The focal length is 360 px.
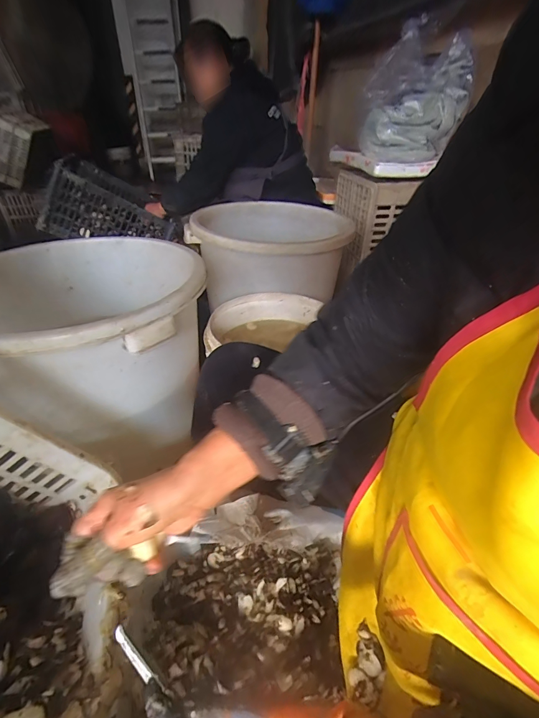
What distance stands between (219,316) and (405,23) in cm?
109.4

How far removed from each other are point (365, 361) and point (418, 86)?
1.218m

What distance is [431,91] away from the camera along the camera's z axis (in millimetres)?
1077

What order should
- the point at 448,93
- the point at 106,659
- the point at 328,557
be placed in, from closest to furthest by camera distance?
the point at 106,659, the point at 328,557, the point at 448,93

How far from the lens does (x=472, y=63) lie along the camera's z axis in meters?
1.048

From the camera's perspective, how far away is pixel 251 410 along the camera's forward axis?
333 mm

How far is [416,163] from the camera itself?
112.7cm

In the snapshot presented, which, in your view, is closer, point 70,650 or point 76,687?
point 76,687

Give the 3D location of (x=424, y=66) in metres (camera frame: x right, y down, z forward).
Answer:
(0.500, -0.943, 1.152)

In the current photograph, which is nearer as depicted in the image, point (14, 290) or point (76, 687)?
point (76, 687)

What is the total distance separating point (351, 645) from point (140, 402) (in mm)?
470

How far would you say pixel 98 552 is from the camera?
287mm

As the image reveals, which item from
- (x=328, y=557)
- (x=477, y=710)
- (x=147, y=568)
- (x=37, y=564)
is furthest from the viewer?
(x=328, y=557)

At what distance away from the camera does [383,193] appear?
114.9 cm

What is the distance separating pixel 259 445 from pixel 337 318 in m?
0.137

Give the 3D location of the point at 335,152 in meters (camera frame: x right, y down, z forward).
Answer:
(0.253, -0.788, 1.366)

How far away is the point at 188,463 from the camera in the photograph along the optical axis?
1.045 ft

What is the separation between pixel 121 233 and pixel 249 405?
128.1 cm

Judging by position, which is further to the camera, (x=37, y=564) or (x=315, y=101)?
(x=315, y=101)

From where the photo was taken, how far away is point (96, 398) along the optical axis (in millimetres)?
582

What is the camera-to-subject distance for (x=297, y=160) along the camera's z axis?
4.374 feet

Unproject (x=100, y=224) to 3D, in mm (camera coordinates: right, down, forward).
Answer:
(-643, -513, 1361)

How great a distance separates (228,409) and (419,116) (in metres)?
1.188
